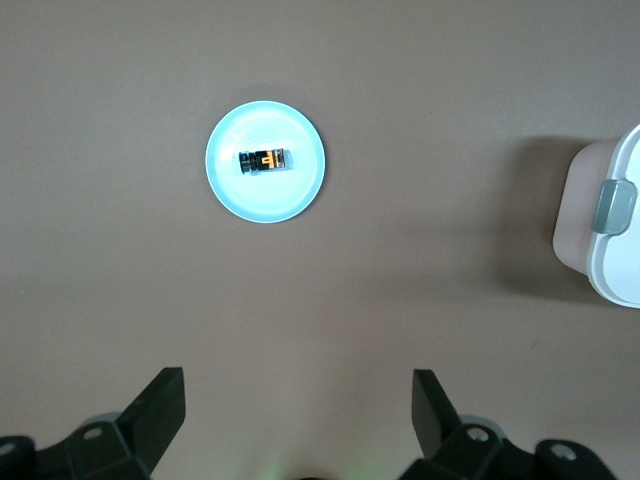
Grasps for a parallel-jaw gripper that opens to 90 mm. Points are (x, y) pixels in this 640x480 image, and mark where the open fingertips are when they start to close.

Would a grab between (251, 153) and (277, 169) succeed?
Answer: No

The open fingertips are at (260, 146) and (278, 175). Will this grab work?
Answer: Yes

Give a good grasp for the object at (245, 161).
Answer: [[262, 145], [266, 176]]

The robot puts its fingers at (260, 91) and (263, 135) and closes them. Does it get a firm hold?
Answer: Yes

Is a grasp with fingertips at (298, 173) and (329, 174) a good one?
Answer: Yes

